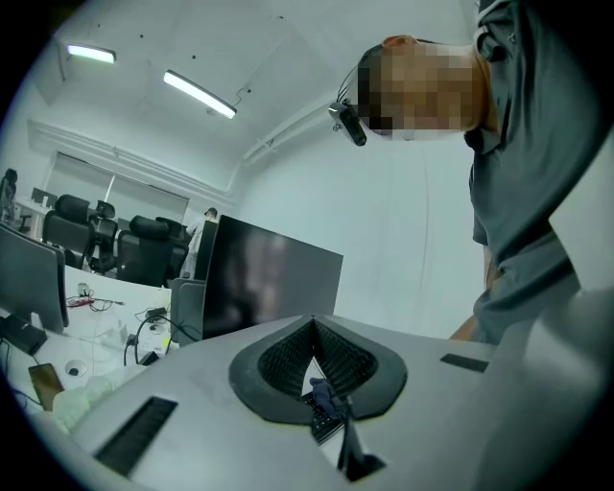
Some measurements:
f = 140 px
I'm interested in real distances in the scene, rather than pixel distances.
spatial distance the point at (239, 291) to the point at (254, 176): 125.2 in
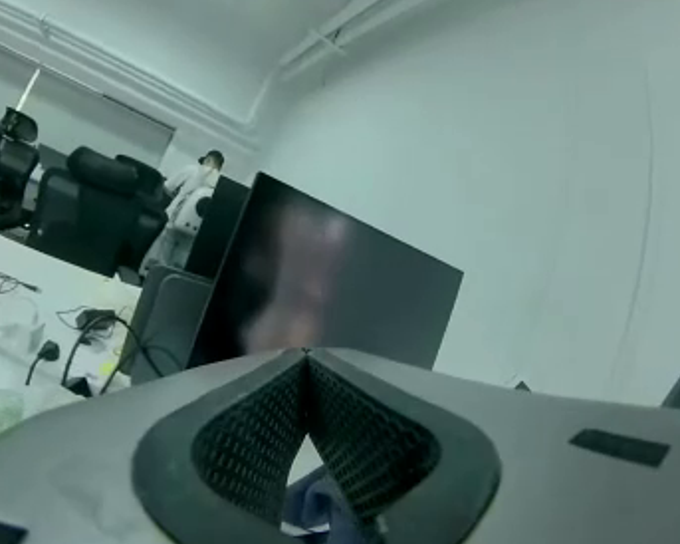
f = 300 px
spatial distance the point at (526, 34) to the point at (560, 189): 35.5 in
